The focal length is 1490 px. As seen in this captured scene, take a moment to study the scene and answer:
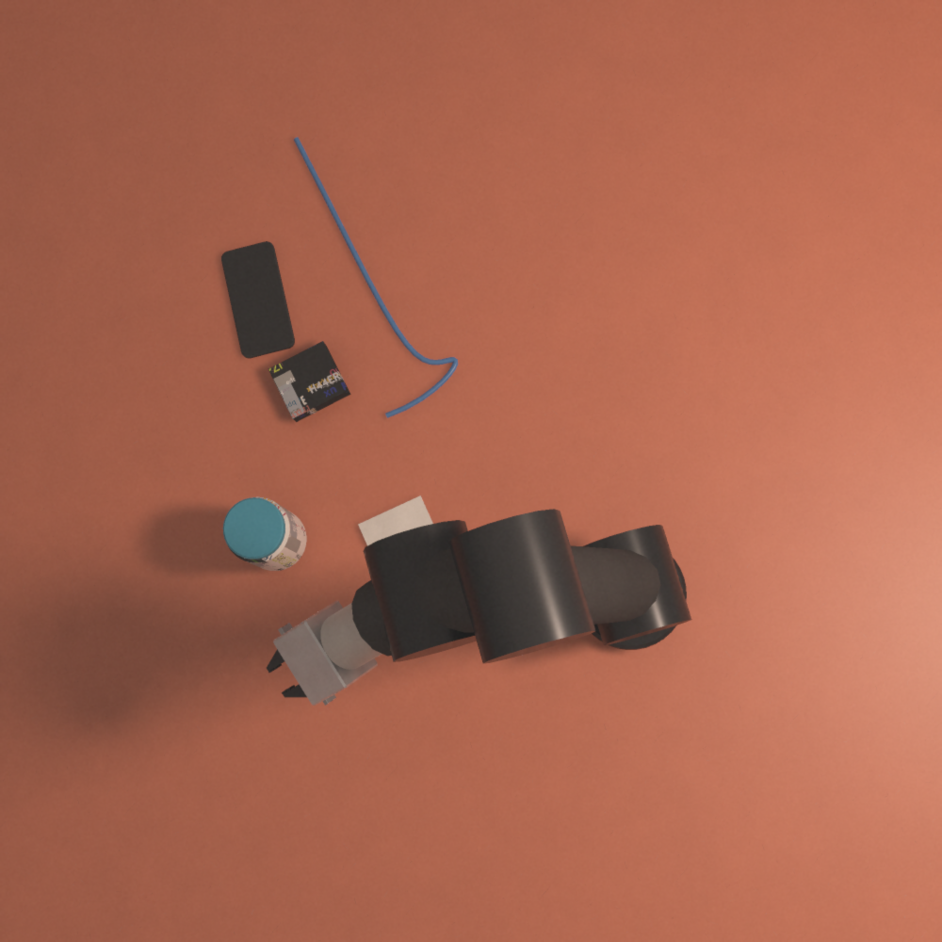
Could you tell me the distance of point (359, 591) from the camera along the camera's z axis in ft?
4.67

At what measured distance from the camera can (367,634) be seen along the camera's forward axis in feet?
4.60

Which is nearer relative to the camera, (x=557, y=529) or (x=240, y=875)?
(x=557, y=529)

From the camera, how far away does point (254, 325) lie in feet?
6.13

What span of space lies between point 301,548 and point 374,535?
0.09 meters

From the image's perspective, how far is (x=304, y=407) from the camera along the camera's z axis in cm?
183.1

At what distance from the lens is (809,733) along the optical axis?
5.727ft

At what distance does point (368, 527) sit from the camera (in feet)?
5.97

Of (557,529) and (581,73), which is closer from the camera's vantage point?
(557,529)

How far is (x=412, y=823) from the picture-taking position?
5.795 ft

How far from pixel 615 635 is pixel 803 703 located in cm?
29.8

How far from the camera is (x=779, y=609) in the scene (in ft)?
5.81

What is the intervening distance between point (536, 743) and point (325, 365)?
20.75 inches

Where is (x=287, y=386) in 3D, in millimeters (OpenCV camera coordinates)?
(-226, -104, 1837)

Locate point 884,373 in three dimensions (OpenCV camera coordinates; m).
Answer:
(0.501, -0.118, 1.804)

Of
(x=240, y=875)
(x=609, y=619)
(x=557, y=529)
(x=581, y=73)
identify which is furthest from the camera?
(x=581, y=73)

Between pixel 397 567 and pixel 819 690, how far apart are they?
644 millimetres

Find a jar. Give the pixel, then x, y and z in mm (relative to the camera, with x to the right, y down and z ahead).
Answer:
(264, 533), at (-236, 72, 1703)
